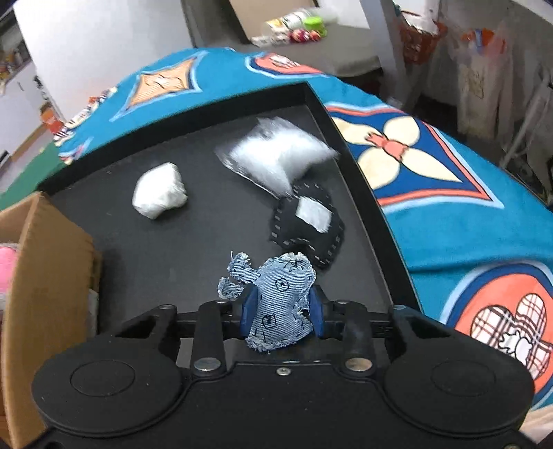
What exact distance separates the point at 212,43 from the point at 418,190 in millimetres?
656

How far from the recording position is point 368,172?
223 mm

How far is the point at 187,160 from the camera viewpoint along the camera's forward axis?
0.251 meters

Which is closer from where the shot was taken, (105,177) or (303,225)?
(303,225)

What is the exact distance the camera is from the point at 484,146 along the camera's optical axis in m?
0.450

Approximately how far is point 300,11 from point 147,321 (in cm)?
80.2

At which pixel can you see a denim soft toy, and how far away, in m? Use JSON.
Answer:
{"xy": [276, 296], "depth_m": 0.130}

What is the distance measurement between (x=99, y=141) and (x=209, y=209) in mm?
297

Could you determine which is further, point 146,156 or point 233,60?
point 233,60

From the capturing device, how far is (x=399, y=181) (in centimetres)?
21.5

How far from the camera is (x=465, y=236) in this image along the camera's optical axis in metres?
0.177

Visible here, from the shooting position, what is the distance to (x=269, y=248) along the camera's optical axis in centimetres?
19.2

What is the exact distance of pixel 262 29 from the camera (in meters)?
0.532

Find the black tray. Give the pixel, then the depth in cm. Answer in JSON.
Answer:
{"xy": [194, 241], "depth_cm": 20.1}

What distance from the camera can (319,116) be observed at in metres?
0.243

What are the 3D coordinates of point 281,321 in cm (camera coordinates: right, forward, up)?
(-0.1, 12.9, -4.9)

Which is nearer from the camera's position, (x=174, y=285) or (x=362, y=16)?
(x=174, y=285)

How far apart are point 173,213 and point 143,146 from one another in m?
0.119

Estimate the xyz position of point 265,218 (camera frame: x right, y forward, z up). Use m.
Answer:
(-0.015, 0.205, 0.007)
